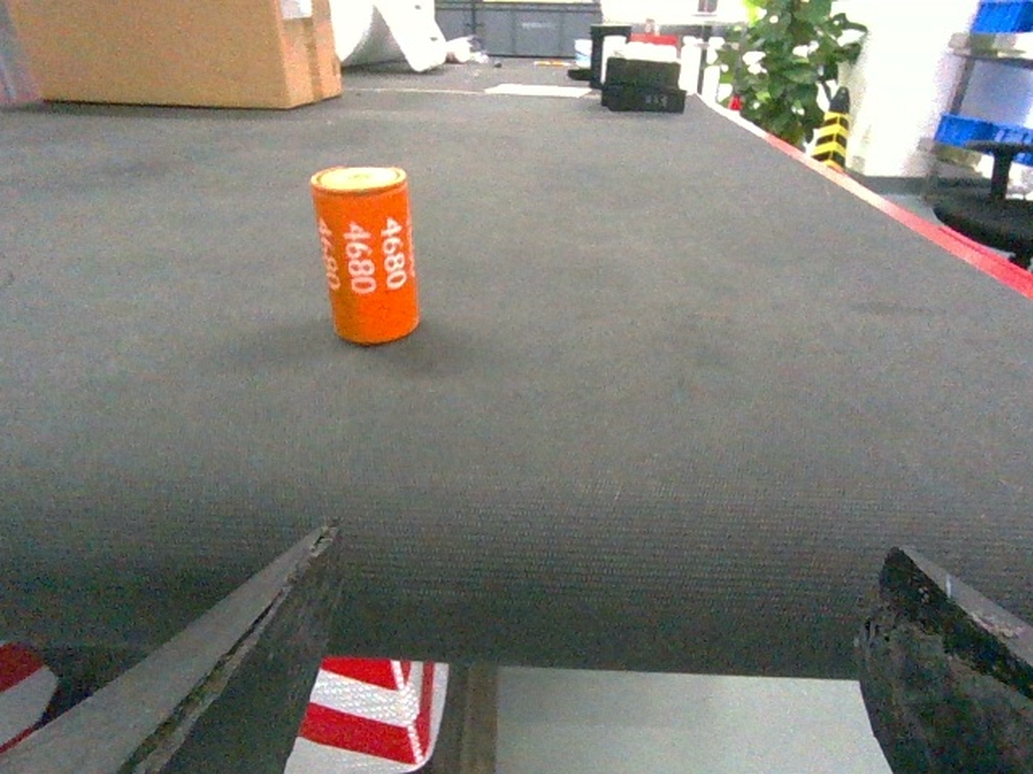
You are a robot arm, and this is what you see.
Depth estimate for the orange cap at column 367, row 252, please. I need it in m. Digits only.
0.312
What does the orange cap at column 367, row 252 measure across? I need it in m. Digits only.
0.044
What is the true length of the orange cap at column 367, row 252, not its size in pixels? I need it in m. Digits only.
0.087
